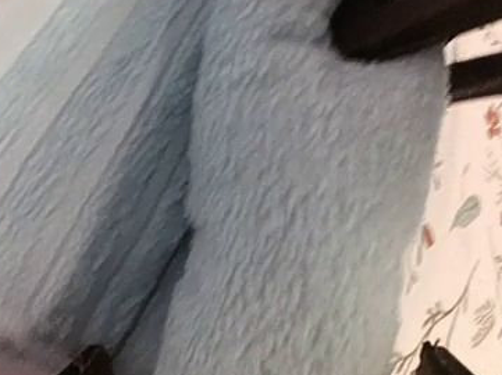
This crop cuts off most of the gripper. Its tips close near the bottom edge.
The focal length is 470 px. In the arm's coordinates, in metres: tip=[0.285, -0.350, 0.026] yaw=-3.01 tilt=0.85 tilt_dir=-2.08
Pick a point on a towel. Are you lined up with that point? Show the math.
Towel: pixel (313, 143)
Spot straight below the gripper: (266, 373)
Offset right in the picture ≈ 0.010 m
Offset up in the picture ≈ 0.051 m
Picture right, in the arm's axes = (cos(yaw), sin(yaw)) = (cos(-3.01), sin(-3.01)) = (-0.991, -0.131)
Picture up, in the arm's axes = (-sin(yaw), cos(yaw)) = (0.131, -0.991)
Move = offset right × picture right + offset up × picture up = 0.010 × (-0.991, -0.131) + 0.051 × (0.131, -0.991) = (-0.003, -0.052) m
Target = tip + move = (0.285, -0.350) + (-0.003, -0.052) = (0.282, -0.402) m
Length of the move = √((-0.003)² + (-0.052)²) = 0.052 m
Lined up (within 0.02 m)? 0.052 ≥ 0.02, so no
